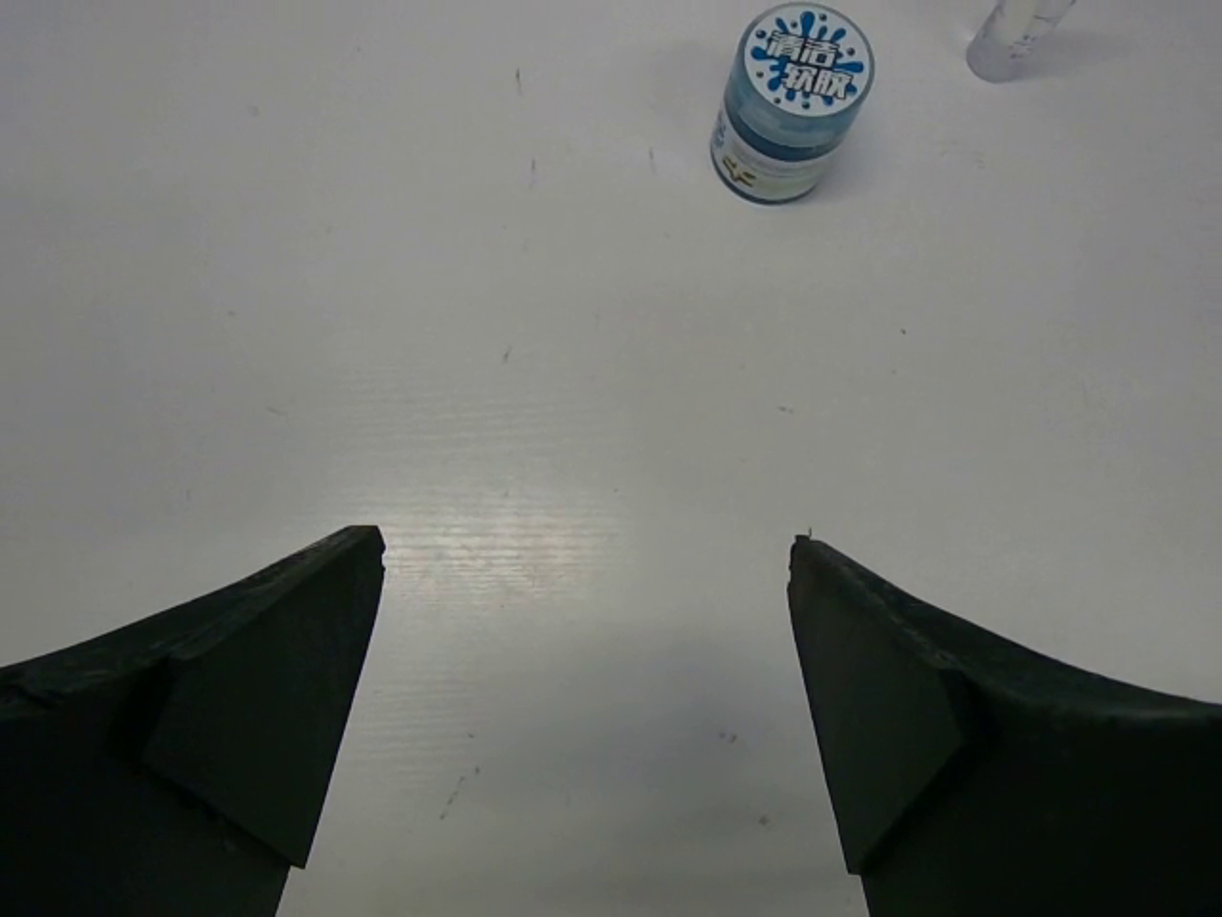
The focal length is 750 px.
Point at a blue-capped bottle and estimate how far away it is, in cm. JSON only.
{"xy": [799, 81], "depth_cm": 33.6}
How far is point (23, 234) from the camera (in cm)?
37.8
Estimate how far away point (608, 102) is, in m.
0.407
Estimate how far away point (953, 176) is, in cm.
40.8
